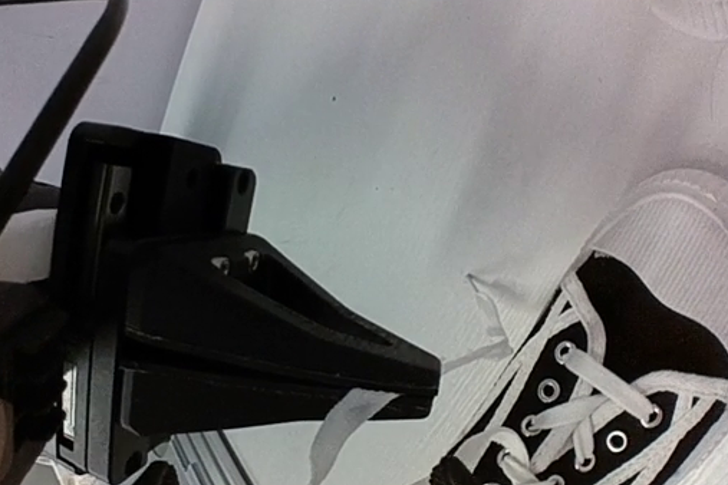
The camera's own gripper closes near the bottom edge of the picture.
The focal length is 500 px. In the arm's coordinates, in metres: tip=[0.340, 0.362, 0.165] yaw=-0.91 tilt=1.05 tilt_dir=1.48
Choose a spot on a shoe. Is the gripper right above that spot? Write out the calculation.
Shoe: at (646, 356)
Going straight down, the gripper lands at: (316, 479)
Offset right in the image ≈ 0.036 m
Offset up in the image ≈ 0.015 m
Image right, in the arm's axes = (cos(yaw), sin(yaw)) = (cos(-0.91), sin(-0.91)) = (0.614, -0.790)
Image up, in the arm's axes = (-sin(yaw), cos(yaw)) = (0.790, 0.614)
Move = offset right * image right + offset up * image up = 0.036 * (0.614, -0.790) + 0.015 * (0.790, 0.614) = (0.034, -0.019) m
Target = tip + move = (0.340, 0.362) + (0.034, -0.019) = (0.374, 0.343) m
Length of the move = sqrt(0.034^2 + (-0.019)^2) = 0.039 m
Lined up (within 0.02 m)? 0.039 >= 0.02, so no
